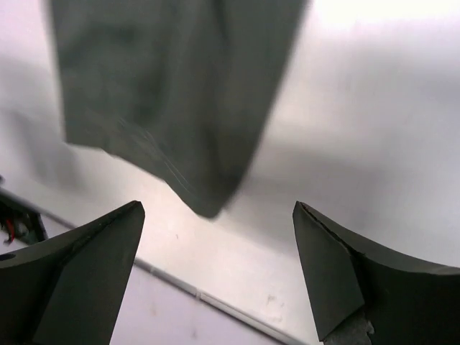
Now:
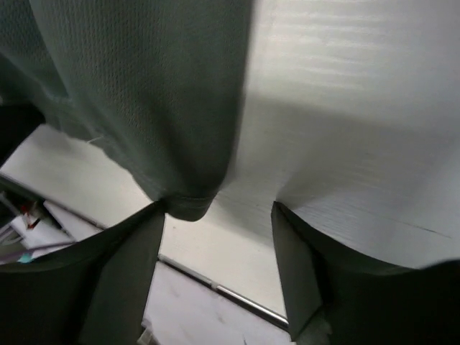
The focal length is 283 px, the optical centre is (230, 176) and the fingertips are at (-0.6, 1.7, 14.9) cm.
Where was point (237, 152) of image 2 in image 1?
[251, 172]
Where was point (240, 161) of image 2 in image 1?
[251, 179]
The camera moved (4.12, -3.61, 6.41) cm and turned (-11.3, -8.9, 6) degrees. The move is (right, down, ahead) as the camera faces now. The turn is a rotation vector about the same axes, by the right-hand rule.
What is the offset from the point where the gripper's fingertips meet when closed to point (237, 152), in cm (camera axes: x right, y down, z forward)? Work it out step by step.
Match in image 1: (251, 172)
Lens distortion: small
With the camera's turn undone = (251, 172) rotated by (11.3, 8.9, -6) degrees = (294, 110)
Shift in x = 294 - 237 = 57 px
Pixels from centre = 294 - 230 = 64 px
Depth = (focal length * move right - pixels from centre * move ahead) / shift = (283 * 4.12 - 64 * 6.41) / 57 = (1165.96 - 410.24) / 57 = 755.72 / 57 = 13.3 cm
Right of the camera = (x - centre x) * depth / focal length = (237 - 230) * 13.3 / 283 = 0.3 cm
Down from the camera = (y - centre y) * depth / focal length = (152 - 176) * 13.3 / 283 = -1.1 cm
Offset = (right, down, depth) - fingertips = (0.3, -1.1, 13.3) - (-0.6, 1.7, 14.9) = (0.9, -2.8, -1.6) cm
If I closed now, would that point be between the fingertips? no
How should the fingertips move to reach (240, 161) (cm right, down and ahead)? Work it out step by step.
Match in image 1: (251, 179)
Lens distortion: small
With the camera's turn undone = (251, 179) rotated by (11.3, 8.9, -6) degrees = (294, 117)
Shift in x = 294 - 240 = 54 px
Pixels from centre = 294 - 230 = 64 px
Depth = (focal length * move right - pixels from centre * move ahead) / shift = (283 * 4.12 - 64 * 6.41) / 54 = (1165.96 - 410.24) / 54 = 755.72 / 54 = 14.0 cm
Right of the camera = (x - centre x) * depth / focal length = (240 - 230) * 14.0 / 283 = 0.5 cm
Down from the camera = (y - centre y) * depth / focal length = (161 - 176) * 14.0 / 283 = -0.7 cm
Offset = (right, down, depth) - fingertips = (0.5, -0.7, 14.0) - (-0.6, 1.7, 14.9) = (1.1, -2.4, -0.9) cm
If I closed now, would that point be between the fingertips? no
